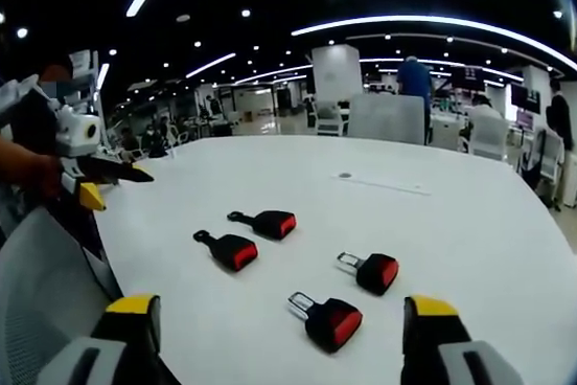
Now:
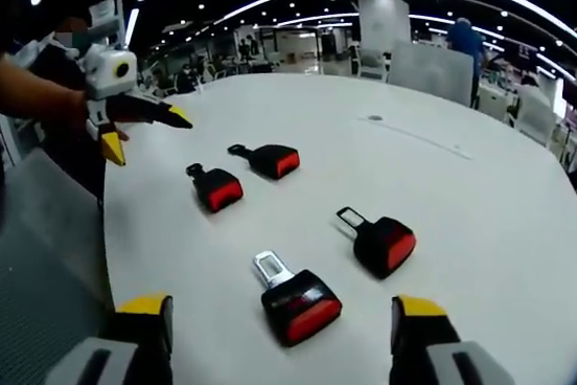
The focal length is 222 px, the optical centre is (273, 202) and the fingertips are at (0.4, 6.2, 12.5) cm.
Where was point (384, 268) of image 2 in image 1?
[382, 287]
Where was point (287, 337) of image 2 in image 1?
[334, 342]
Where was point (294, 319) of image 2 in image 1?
[335, 329]
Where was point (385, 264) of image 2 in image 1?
[382, 283]
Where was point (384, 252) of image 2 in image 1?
[379, 275]
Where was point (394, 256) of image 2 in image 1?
[386, 278]
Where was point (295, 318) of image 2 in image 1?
[336, 329]
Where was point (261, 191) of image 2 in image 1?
[270, 250]
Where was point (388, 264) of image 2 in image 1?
[384, 283]
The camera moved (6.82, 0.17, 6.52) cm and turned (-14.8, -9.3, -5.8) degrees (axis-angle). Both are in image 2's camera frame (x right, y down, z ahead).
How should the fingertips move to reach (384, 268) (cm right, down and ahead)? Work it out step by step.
In image 1: (382, 287)
Lens distortion: too large to triangulate
Depth by eye ≈ 16.4 cm
Right of the camera ≈ 9.3 cm
Down from the camera ≈ 5.5 cm
From the fingertips = (right, down, depth) − fingertips = (9.3, 5.5, 16.4) − (0.4, 6.2, 12.5) = (8.9, -0.7, 3.9) cm
If I closed now, would that point be between the fingertips? no
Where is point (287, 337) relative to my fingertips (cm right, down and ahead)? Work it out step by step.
In image 1: (334, 342)
Lens distortion: too large to triangulate
Depth by eye ≈ 13.3 cm
Right of the camera ≈ 1.0 cm
Down from the camera ≈ 9.4 cm
From the fingertips = (right, down, depth) − fingertips = (1.0, 9.4, 13.3) − (0.4, 6.2, 12.5) = (0.6, 3.2, 0.8) cm
If I closed now, would that point be between the fingertips? no
